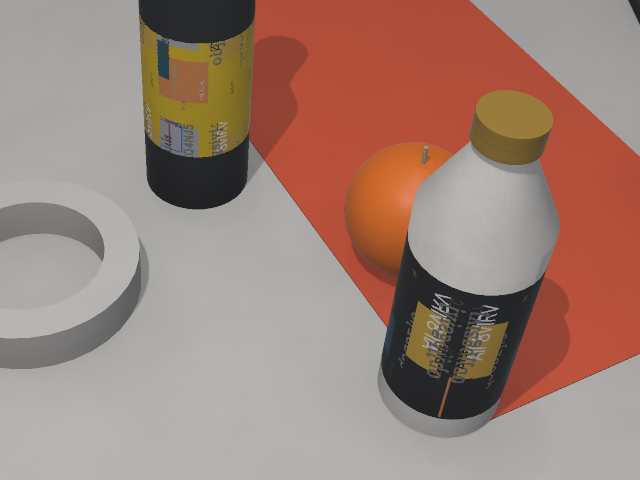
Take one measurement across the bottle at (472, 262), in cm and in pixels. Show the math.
True size ≈ 6.0 cm
Endpoints: (406, 239), (540, 286)
Size in the image = √((540 - 406)² + (286 - 239)²) = 142 px
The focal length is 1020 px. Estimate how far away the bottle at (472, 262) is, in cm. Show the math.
Depth = focal length · true size / size in the image = 1020 · 6.0 / 142 = 43.1 cm
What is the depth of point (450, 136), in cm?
65.8
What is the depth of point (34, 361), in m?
0.501
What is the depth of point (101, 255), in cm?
55.5
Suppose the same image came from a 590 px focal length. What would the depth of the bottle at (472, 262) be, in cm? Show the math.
Depth = focal length · true size / size in the image = 590 · 6.0 / 142 = 24.9 cm
